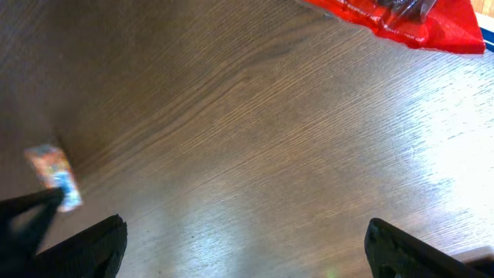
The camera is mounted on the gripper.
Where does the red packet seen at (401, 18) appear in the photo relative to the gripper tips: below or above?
above
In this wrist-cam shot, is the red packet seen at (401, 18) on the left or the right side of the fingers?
right
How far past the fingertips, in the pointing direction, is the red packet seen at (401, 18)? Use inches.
3.5
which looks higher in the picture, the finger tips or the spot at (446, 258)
the finger tips
